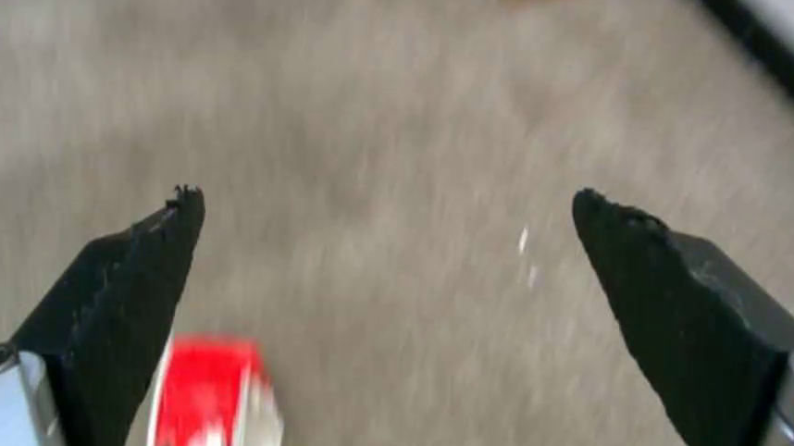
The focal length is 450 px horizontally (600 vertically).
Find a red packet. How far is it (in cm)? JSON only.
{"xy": [215, 421], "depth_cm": 28.9}
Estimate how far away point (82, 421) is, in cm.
7.4
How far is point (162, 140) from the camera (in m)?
0.428
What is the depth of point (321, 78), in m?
0.501
